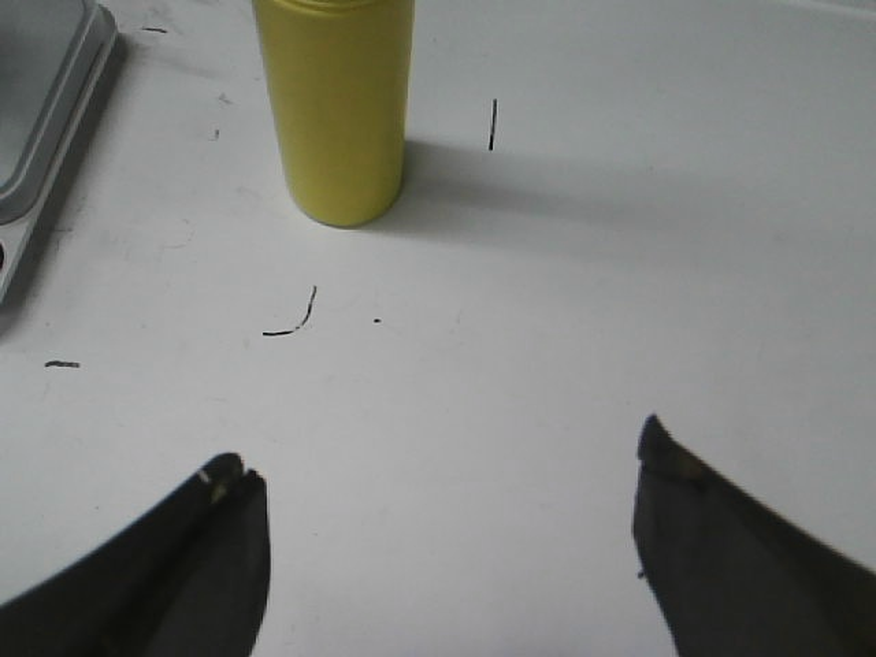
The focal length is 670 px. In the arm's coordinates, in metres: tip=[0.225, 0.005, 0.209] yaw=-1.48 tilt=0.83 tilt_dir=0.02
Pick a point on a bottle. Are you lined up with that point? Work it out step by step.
Bottle: at (336, 55)
Spot straight below the gripper: (417, 593)
Error right in the image ~ -0.035 m
Error up in the image ~ 0.177 m
Image right, in the arm's axes = (cos(yaw), sin(yaw)) = (cos(-1.48), sin(-1.48)) = (0.091, -0.996)
Image up, in the arm's axes = (-sin(yaw), cos(yaw)) = (0.996, 0.091)
Move = error right * image right + error up * image up = -0.035 * (0.091, -0.996) + 0.177 * (0.996, 0.091) = (0.173, 0.051) m
New position = tip + move = (0.225, 0.005) + (0.173, 0.051) = (0.398, 0.056) m
Distance to move = sqrt(0.173**2 + 0.051**2) = 0.180 m
Lined up (within 0.02 m)? 0.180 >= 0.02, so no
